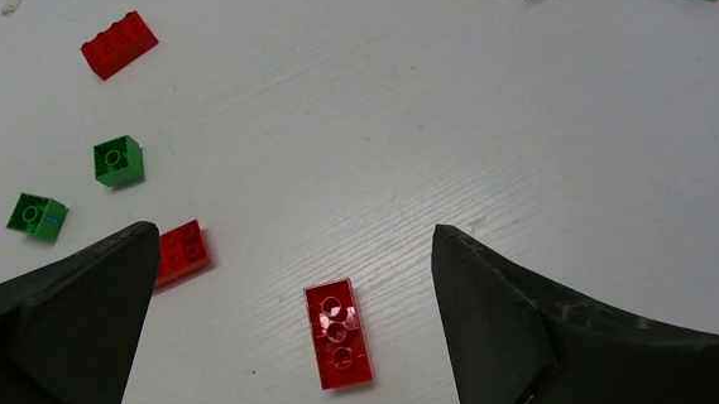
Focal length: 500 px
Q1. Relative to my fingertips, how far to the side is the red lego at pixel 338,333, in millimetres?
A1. right 23mm

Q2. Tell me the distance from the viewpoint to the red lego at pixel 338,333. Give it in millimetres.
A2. about 315mm

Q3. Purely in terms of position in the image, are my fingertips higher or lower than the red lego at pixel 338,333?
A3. higher

